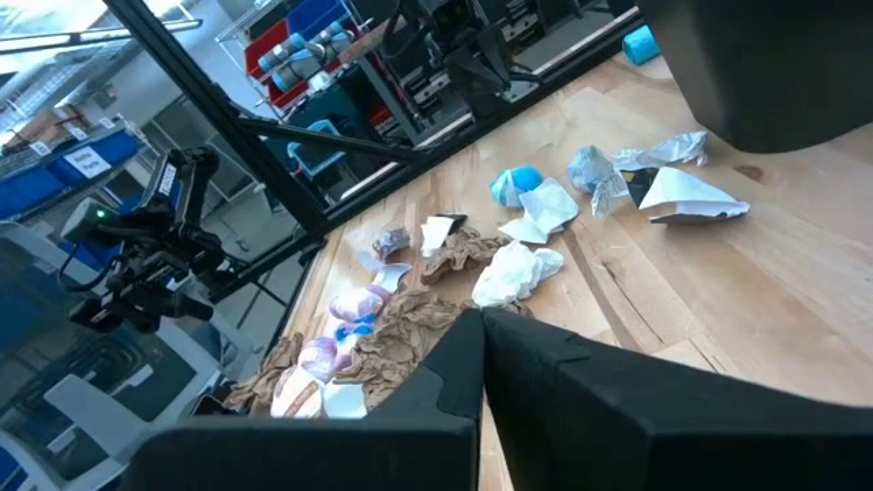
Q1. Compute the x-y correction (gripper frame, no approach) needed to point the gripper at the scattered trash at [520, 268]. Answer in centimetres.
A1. 5.1cm right and 7.7cm down.

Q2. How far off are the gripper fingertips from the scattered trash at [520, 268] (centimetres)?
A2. 24.0cm.

